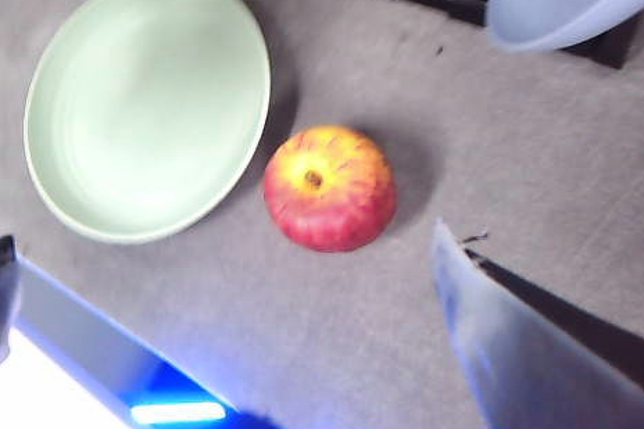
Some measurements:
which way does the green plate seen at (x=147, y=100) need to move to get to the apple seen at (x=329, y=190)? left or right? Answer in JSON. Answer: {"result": "right"}
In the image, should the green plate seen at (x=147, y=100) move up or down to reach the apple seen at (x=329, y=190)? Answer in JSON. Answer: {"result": "down"}
